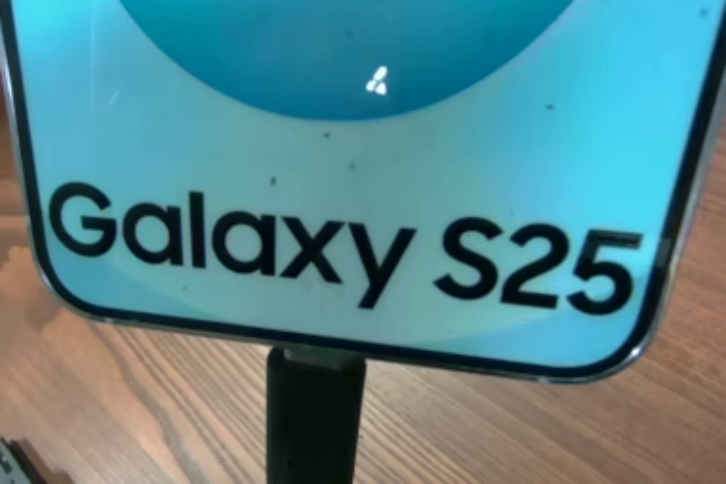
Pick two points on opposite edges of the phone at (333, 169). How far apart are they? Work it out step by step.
Physical size ≈ 7.0 cm
Edge pixels: (20, 169), (704, 169)
Apparent size = 704 − 20 = 684 px
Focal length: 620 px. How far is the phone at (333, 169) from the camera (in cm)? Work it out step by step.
Depth = focal length × physical size / apparent size = 620 × 7.0 / 684 = 6.3 cm
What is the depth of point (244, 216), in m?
0.066
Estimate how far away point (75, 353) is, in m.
0.579
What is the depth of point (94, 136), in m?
0.066
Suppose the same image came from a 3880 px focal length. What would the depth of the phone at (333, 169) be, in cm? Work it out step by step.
Depth = focal length × physical size / apparent size = 3880 × 7.0 / 684 = 39.7 cm
